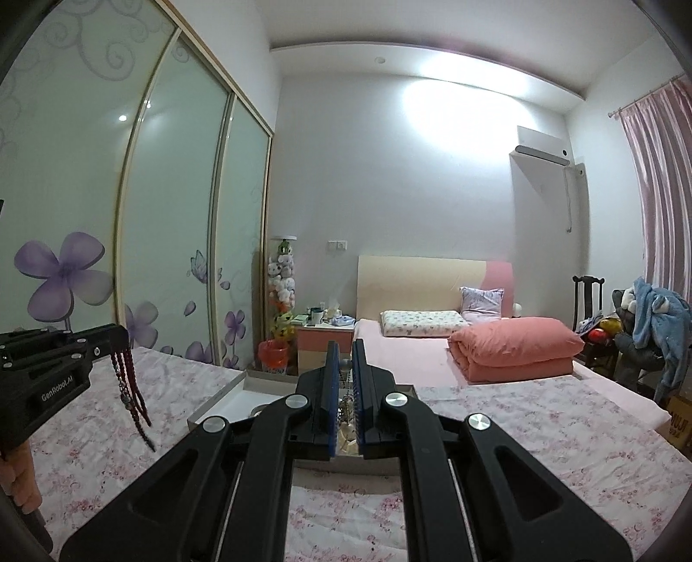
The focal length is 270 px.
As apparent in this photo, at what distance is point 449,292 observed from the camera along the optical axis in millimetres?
2253

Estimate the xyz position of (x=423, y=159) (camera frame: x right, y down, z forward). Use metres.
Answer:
(0.742, -1.161, 2.310)

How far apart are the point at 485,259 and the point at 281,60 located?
9.609 ft

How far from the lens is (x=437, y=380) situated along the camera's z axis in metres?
1.189

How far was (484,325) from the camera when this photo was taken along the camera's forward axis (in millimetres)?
1354

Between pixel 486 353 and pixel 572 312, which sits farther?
pixel 572 312

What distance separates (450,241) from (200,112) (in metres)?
2.259

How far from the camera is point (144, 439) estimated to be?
24.9 centimetres

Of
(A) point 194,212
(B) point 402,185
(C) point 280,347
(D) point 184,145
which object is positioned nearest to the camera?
(D) point 184,145

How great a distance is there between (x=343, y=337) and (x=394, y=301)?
567 millimetres

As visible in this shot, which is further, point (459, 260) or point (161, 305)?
point (459, 260)

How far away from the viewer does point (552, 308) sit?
223.8 centimetres

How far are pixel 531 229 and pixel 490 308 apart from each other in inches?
39.89

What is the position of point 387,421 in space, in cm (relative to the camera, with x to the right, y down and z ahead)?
(1.3, 4.3, 7.3)

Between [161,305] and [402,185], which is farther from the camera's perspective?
[402,185]

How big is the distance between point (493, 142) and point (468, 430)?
3040mm

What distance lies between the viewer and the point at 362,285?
7.648ft

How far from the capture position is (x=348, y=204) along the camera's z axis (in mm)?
2389

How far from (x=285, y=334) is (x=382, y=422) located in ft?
7.448

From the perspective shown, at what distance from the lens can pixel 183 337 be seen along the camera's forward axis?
51.81 inches

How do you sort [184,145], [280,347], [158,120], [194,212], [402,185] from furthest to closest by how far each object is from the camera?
[402,185] > [280,347] > [194,212] > [184,145] > [158,120]

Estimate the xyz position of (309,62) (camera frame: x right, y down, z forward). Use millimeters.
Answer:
(-382, -2304, 2112)

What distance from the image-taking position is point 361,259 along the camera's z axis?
7.714 ft
